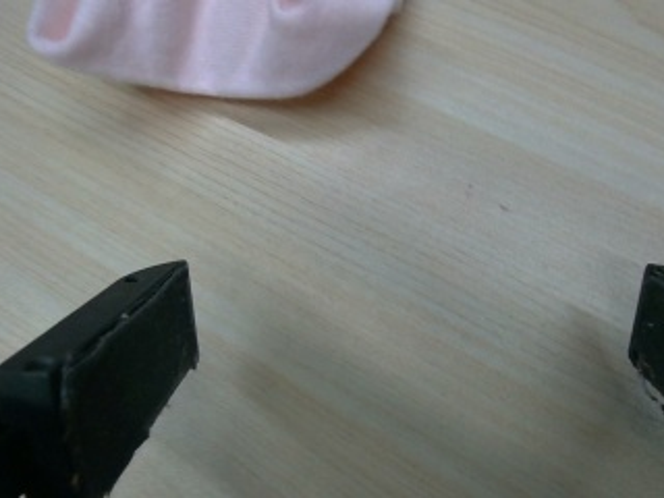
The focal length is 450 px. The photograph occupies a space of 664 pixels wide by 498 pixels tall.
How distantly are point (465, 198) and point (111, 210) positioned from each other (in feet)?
0.322

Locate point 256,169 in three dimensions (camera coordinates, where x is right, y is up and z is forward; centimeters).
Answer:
(-2.1, 2.3, 13.0)

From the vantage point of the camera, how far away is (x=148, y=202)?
0.130m

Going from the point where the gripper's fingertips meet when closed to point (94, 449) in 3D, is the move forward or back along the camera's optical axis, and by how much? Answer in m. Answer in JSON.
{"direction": "back", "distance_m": 0.050}

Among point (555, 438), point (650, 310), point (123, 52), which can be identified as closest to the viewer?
point (650, 310)

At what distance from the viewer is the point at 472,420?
0.335ft

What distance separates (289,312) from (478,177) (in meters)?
0.062

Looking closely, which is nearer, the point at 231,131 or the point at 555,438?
the point at 555,438

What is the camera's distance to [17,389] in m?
0.056

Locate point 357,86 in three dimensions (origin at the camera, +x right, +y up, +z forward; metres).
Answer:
(0.008, 0.048, 0.133)

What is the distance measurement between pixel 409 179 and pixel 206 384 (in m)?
0.075

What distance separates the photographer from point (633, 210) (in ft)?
0.360

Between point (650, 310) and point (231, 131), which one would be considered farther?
point (231, 131)

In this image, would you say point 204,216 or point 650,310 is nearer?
point 650,310

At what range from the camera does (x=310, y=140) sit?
13.0 cm

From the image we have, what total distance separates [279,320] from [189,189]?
46mm

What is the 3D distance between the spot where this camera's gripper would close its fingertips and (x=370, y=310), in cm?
1.3

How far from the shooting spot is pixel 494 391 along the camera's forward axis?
0.338ft

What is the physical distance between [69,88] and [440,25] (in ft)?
0.379

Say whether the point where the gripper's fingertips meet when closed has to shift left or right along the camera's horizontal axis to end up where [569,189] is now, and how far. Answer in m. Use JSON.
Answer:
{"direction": "right", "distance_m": 0.044}

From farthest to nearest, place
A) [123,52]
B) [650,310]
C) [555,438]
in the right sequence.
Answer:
1. [123,52]
2. [555,438]
3. [650,310]

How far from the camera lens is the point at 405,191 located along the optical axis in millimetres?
121

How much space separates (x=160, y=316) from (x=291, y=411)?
0.047 meters

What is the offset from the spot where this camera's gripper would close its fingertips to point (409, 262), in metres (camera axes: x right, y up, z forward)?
(0.001, 0.003, 0.004)

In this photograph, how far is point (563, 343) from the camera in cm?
10.4

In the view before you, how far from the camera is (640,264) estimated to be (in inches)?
4.17

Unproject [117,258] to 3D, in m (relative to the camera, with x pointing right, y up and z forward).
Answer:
(-0.057, -0.003, 0.127)
